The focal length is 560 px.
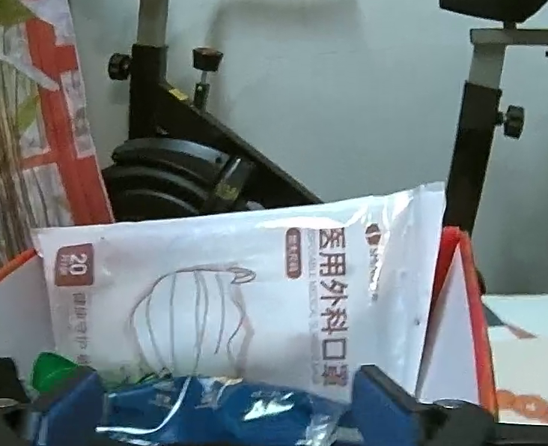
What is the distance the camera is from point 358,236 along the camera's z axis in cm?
32.3

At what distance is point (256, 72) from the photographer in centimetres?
118.2

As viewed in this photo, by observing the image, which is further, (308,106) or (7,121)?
(308,106)

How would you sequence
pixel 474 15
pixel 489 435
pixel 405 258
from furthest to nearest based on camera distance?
pixel 474 15 → pixel 405 258 → pixel 489 435

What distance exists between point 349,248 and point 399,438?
0.214 metres

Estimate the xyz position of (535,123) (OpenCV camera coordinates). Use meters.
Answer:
(0.543, -0.207, 1.056)

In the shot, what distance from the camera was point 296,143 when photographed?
120.5 centimetres

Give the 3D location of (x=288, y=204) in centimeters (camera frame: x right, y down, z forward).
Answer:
(2.5, -3.3, 97.9)

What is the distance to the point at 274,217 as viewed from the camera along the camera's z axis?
13.40 inches

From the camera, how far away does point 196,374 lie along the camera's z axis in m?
0.334

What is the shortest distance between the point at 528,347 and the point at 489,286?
0.851m

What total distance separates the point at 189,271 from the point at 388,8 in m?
0.902

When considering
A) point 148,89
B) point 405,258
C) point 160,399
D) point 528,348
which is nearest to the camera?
point 160,399

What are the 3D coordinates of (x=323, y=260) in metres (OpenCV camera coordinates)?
(0.029, 0.022, 0.325)

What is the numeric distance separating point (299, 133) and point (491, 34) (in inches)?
20.21

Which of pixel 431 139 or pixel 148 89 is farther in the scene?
pixel 431 139

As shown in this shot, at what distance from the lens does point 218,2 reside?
1.158 metres

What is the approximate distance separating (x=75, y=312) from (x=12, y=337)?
0.048 metres

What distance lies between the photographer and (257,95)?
1.196 m

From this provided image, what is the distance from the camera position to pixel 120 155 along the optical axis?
1.007 m

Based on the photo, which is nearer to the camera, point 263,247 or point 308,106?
point 263,247

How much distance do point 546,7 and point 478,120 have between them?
38.0 centimetres

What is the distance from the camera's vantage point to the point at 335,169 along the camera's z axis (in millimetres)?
1199
